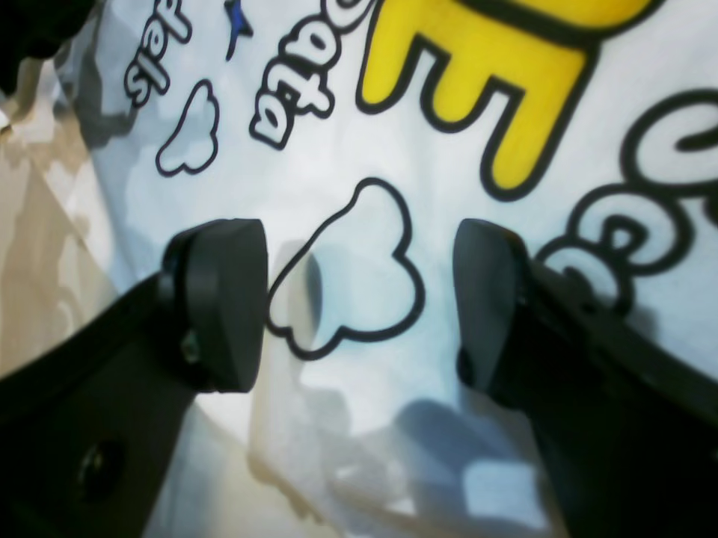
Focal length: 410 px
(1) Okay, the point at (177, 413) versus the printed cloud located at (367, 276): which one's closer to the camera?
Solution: The point at (177, 413)
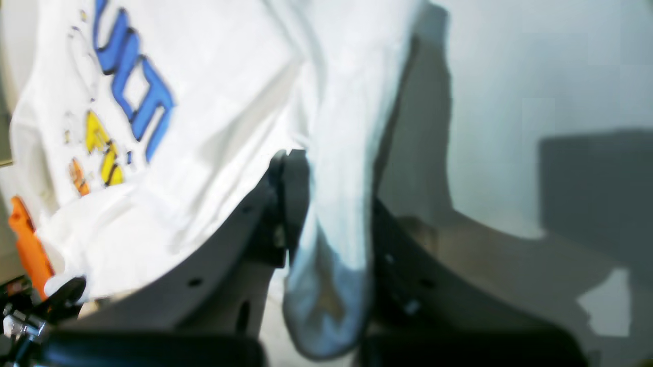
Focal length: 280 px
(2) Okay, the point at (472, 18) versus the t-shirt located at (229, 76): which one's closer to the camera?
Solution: The point at (472, 18)
